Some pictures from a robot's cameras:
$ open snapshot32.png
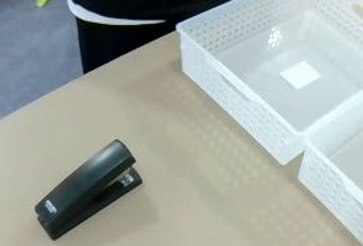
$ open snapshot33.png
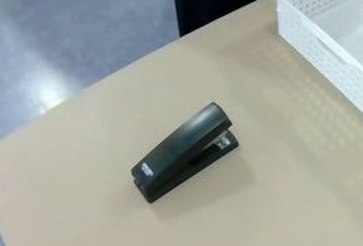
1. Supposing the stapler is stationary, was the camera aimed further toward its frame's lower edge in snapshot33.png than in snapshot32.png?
yes
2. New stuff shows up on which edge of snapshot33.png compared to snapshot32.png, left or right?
left
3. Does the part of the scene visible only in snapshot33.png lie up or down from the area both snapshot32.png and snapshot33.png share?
down
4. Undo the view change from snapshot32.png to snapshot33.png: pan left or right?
right
